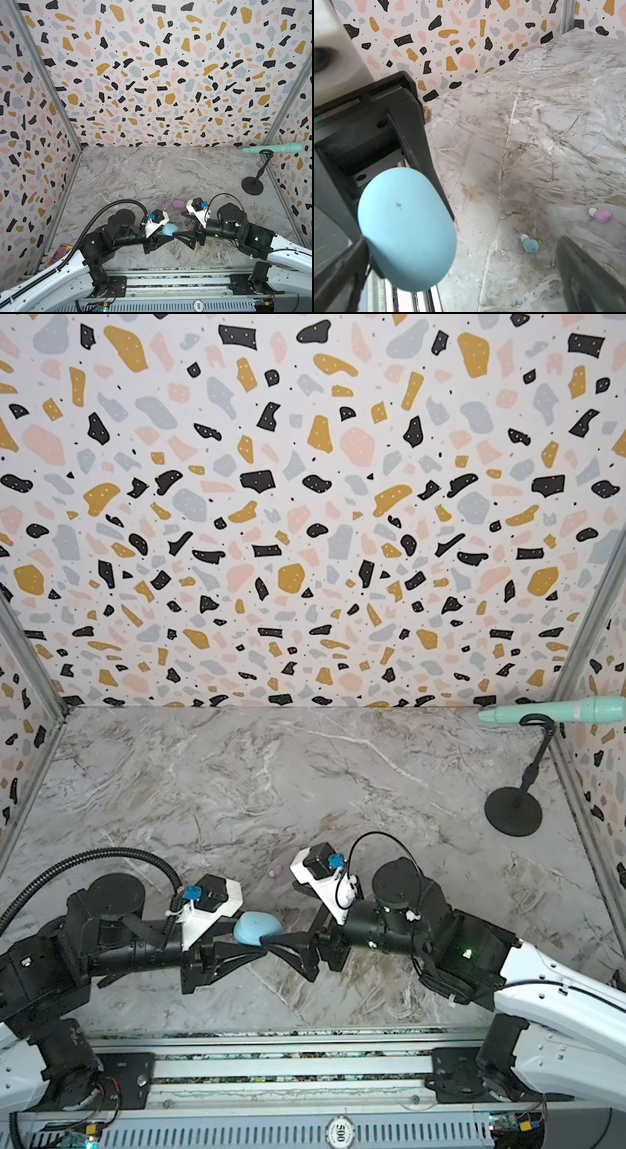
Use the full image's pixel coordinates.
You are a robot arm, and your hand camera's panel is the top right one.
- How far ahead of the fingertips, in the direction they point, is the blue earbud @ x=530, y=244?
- 12.7 cm
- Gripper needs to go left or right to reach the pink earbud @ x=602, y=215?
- right
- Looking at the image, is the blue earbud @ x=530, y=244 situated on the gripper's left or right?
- right
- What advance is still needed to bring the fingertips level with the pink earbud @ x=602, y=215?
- 14.1 cm
